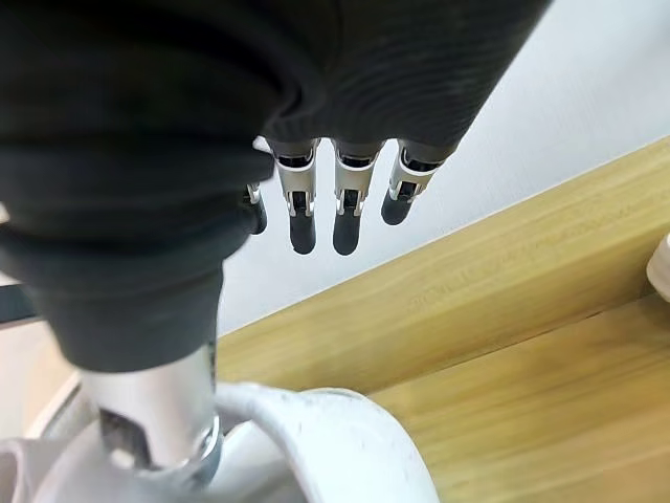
The surface at (x=307, y=194) appears at a camera distance of 123 mm.
From the viewpoint of this photo, the surface at (x=23, y=447) is 141 mm away.
The estimated depth of the surface at (x=204, y=383) from the camera is 70 mm.
